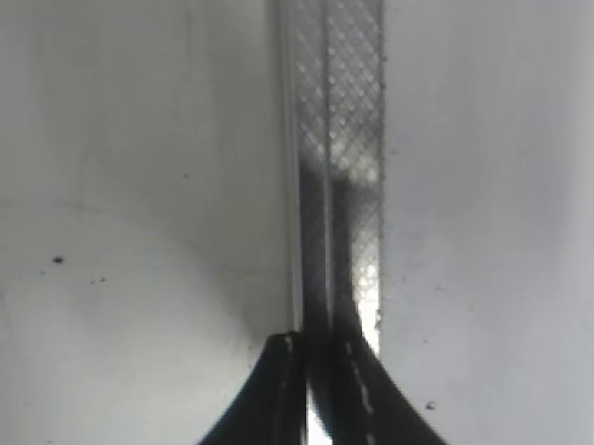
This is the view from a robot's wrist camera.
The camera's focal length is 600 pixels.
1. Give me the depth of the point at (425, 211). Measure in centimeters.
about 12.0 centimeters
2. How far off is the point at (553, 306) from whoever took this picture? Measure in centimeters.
about 13.0 centimeters
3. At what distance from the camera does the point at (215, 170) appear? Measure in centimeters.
about 11.3 centimeters
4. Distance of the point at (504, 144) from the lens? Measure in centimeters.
about 11.8 centimeters
